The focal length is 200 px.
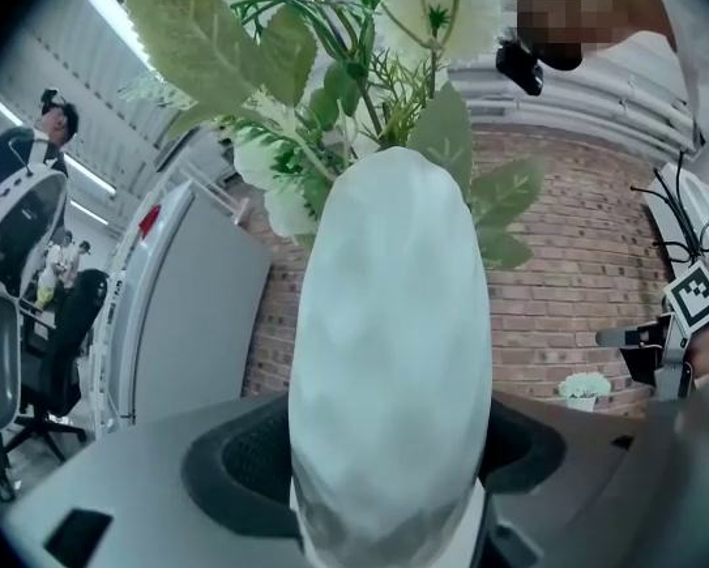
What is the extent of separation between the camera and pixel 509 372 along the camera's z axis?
19.71 inches

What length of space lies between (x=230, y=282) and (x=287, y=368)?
1.477 feet

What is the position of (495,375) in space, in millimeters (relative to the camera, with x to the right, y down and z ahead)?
(466, 305, 518)

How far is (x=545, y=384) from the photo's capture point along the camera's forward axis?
1.417ft

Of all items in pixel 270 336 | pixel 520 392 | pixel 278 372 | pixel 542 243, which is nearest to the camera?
pixel 520 392

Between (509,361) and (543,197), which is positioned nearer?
(509,361)

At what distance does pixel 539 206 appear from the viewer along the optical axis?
2.098ft

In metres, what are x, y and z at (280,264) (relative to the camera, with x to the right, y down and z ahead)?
(-0.414, -0.111, 1.079)

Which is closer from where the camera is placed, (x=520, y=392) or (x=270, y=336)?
(x=520, y=392)

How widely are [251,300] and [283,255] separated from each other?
326mm

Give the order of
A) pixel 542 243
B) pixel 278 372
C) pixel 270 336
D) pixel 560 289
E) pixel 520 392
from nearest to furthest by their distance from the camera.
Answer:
pixel 520 392 < pixel 560 289 < pixel 542 243 < pixel 278 372 < pixel 270 336

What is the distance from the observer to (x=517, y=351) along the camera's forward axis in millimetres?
512

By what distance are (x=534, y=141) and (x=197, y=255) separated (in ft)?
6.03

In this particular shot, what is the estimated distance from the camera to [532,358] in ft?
1.58

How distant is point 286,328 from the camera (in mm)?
909

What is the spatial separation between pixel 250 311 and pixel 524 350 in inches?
44.71

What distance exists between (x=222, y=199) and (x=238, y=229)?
0.73 m

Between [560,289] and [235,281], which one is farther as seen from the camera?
[235,281]

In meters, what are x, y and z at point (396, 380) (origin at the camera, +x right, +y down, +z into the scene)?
(0.013, 0.031, 0.058)

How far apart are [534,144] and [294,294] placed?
1644 mm

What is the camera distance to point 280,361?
860 millimetres

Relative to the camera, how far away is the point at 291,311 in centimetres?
93.2

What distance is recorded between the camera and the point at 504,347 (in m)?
0.54
